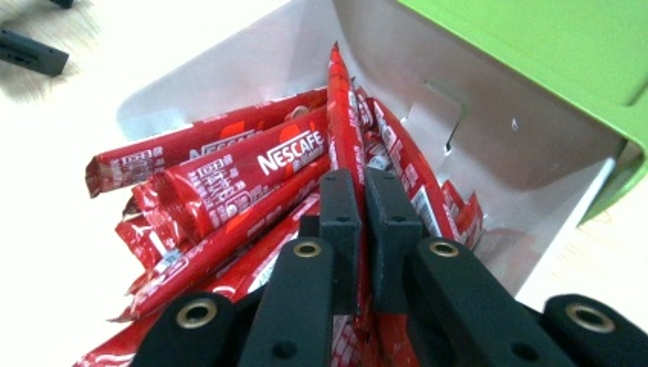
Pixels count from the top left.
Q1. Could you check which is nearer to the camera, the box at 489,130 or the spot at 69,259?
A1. the box at 489,130

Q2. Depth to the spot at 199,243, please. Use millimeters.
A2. 117 mm

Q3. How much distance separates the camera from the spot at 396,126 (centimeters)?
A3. 17.3 cm

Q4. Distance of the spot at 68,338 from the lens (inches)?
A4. 7.1 in

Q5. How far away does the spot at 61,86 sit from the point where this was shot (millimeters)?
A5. 271 mm

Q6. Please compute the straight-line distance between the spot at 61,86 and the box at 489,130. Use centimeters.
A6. 32.0 cm

